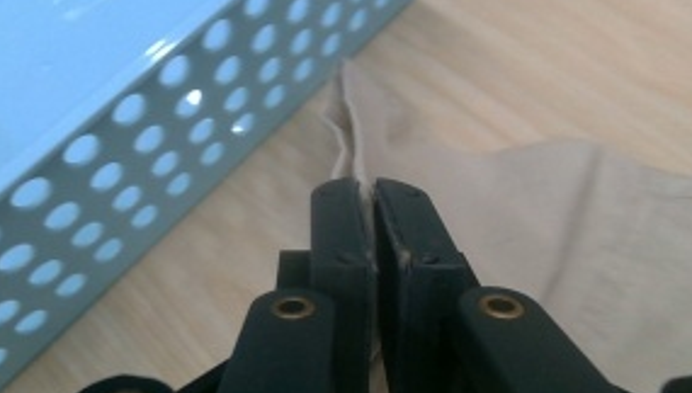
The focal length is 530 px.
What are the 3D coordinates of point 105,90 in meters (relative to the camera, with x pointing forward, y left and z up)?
(0.117, 0.055, 0.024)

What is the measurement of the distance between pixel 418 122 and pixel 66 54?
0.152m

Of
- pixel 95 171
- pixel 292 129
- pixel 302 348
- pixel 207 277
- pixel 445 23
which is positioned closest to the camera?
pixel 302 348

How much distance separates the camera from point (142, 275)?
181mm

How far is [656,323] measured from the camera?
0.175 m

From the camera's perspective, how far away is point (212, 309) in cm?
17.6

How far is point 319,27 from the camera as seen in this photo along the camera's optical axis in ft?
0.579

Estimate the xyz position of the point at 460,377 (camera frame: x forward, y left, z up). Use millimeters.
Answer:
(74, -16, -25)

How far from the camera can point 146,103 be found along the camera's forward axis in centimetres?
12.9

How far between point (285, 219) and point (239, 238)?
18 mm

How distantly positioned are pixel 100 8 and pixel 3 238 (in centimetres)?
14.7

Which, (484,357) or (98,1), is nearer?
(484,357)

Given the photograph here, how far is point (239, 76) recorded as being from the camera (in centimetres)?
15.6

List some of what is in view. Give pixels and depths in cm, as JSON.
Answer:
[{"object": "basket wall", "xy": [163, 151], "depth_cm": 15.0}]

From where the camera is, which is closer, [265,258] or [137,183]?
[137,183]

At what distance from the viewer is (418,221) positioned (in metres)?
0.091

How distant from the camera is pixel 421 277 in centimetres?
7.7

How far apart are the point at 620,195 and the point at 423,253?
141 millimetres
